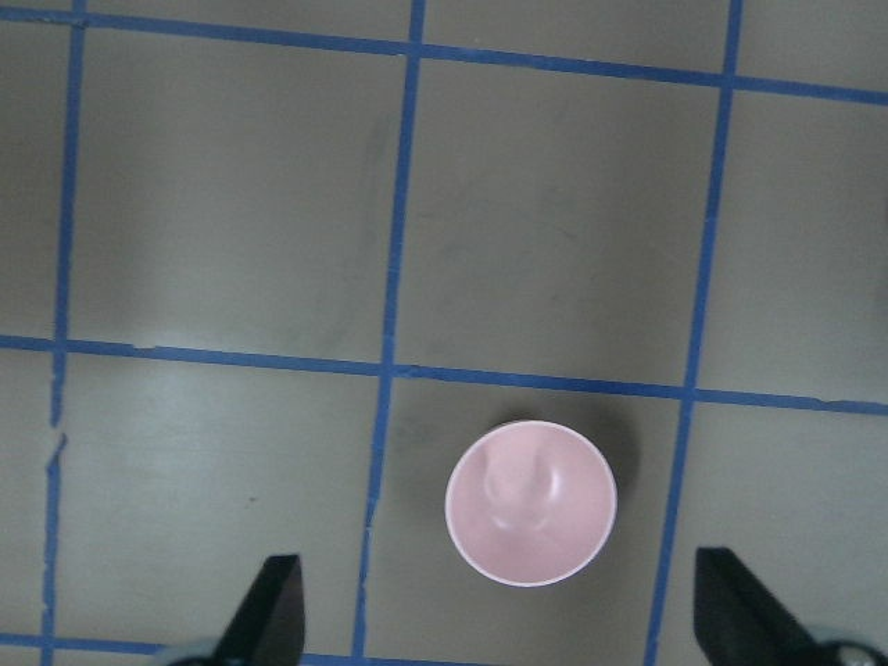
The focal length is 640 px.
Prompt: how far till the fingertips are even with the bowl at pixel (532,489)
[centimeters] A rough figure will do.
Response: Something like 33 centimetres.

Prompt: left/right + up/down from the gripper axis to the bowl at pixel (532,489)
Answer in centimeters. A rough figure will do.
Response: Move the gripper 5 centimetres to the right and 10 centimetres down.

